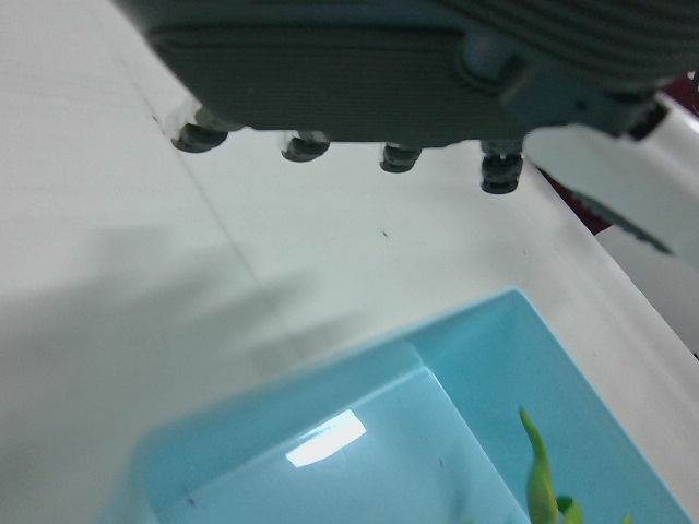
Which object, pixel (546, 155) or pixel (378, 210), has more distance to the camera?

pixel (378, 210)

How far off is the bin floor @ (329, 438) from whoever took this picture?

approx. 31.9 cm

ok so pixel (268, 227) and pixel (132, 163), which one is further away from the camera in this shot

pixel (268, 227)

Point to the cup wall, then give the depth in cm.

I can't find the cup wall in this picture.

